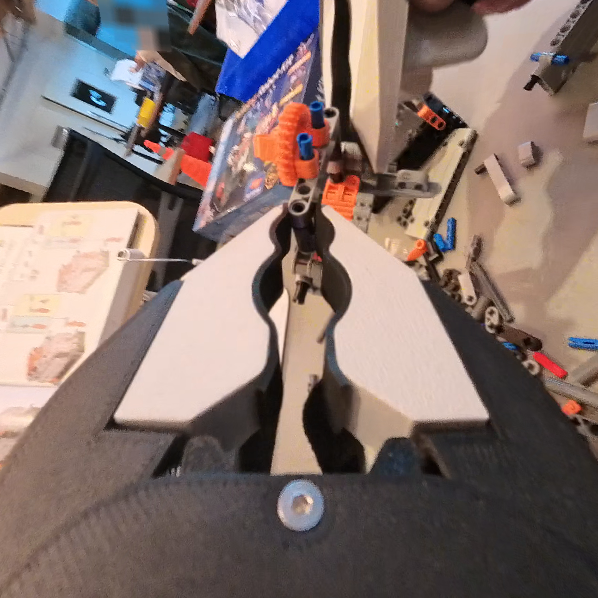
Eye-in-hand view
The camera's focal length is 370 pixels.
### depth from camera for point (516, 402)
Roughly is fine.
0.07 m from the camera.

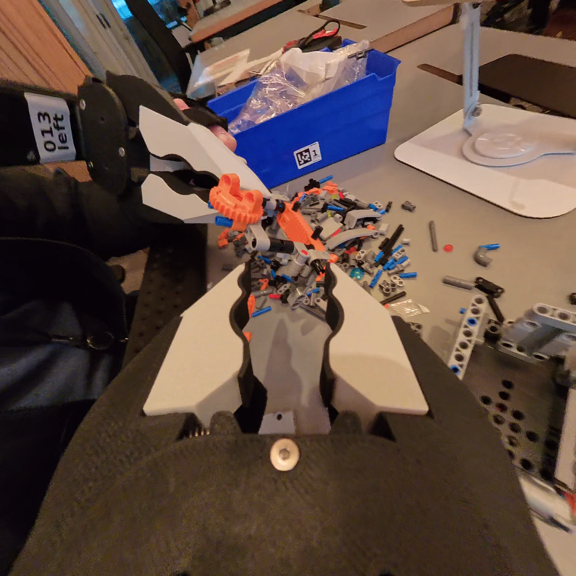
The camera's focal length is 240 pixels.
### depth from camera for point (549, 527)
Roughly is fine.
0.14 m from the camera.

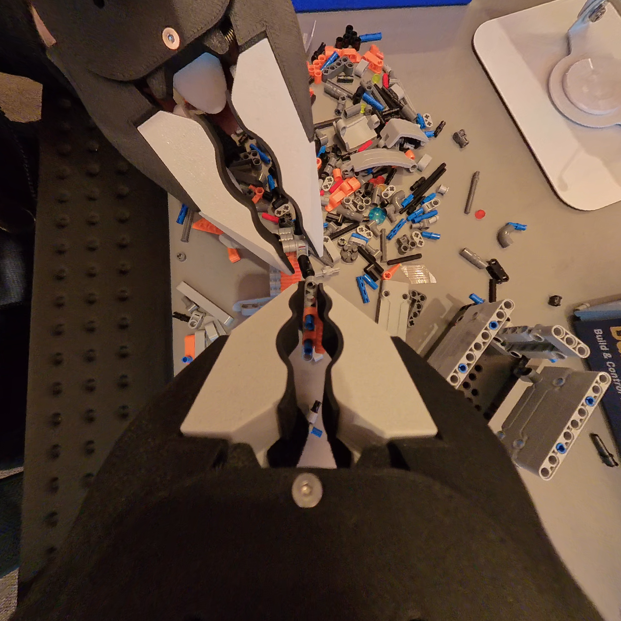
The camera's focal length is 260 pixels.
### depth from camera for point (315, 379)
Roughly is fine.
0.22 m from the camera.

